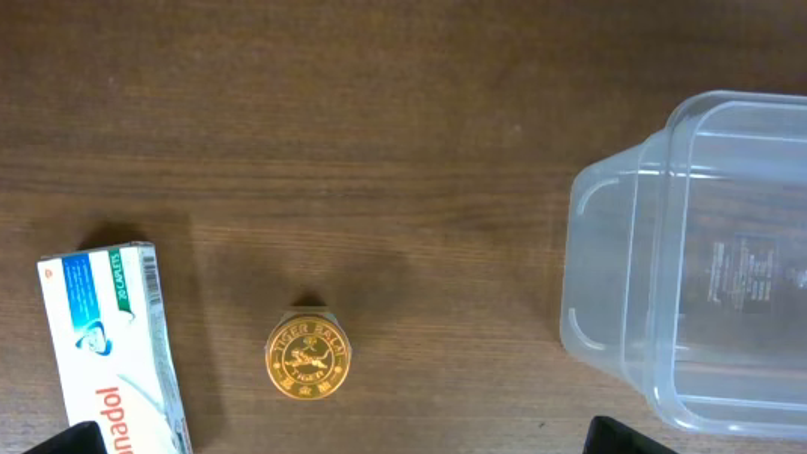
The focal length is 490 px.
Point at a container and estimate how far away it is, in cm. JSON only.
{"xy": [696, 315], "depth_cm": 29.2}
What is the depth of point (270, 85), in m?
0.271
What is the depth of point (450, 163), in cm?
27.9
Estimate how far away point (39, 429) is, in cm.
26.7
